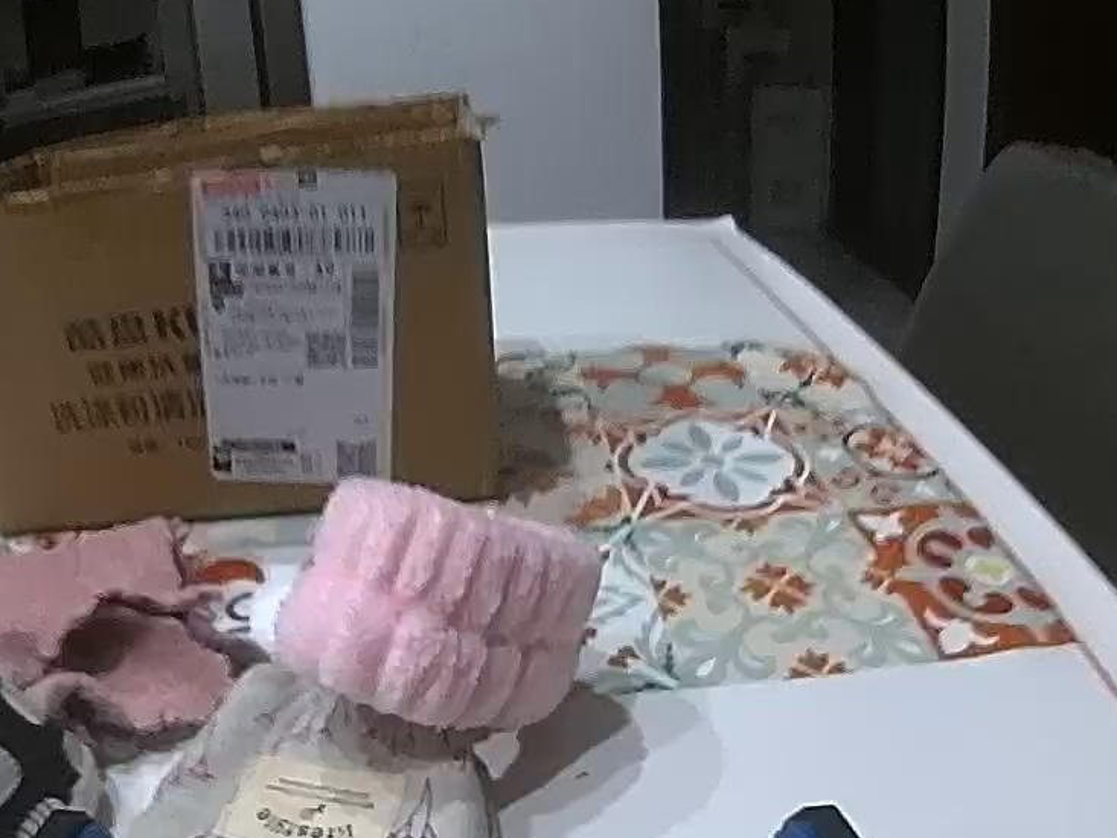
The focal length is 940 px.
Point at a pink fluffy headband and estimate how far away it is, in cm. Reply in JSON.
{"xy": [439, 611], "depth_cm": 21.4}
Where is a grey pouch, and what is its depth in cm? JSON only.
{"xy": [320, 825], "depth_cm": 22.8}
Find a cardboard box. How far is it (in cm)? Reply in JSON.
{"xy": [58, 267], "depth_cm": 32.0}
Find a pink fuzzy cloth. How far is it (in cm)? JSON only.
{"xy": [92, 617], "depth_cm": 27.9}
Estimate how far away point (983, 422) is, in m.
0.47
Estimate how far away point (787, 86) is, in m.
3.09
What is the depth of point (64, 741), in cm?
24.2
